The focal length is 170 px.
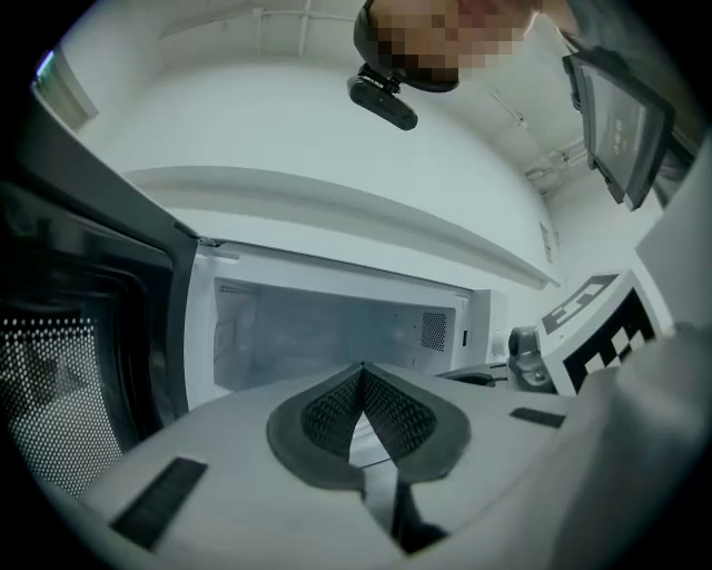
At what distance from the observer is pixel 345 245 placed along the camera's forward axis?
2.473ft

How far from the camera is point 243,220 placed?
0.626 meters

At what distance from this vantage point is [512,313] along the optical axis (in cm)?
112.7

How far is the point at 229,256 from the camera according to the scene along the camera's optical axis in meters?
0.113

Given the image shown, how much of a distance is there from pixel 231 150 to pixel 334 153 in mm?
454

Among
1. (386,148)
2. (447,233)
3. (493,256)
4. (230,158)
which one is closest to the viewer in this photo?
(230,158)

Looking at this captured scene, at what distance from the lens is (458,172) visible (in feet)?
2.920

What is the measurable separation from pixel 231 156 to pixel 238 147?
57 mm

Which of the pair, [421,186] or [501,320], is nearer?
[501,320]

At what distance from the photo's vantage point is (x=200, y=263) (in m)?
0.104

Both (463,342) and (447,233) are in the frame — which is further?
(447,233)

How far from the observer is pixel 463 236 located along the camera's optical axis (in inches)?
35.35

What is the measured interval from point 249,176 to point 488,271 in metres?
1.555

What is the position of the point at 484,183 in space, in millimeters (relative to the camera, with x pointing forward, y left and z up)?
(982, -971, 775)

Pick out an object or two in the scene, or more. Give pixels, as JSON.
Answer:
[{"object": "open door", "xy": [78, 367]}]

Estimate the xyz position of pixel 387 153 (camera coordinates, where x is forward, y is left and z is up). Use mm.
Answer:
(726, -157, 677)

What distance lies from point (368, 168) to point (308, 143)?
0.300 metres

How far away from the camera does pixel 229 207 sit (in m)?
0.609
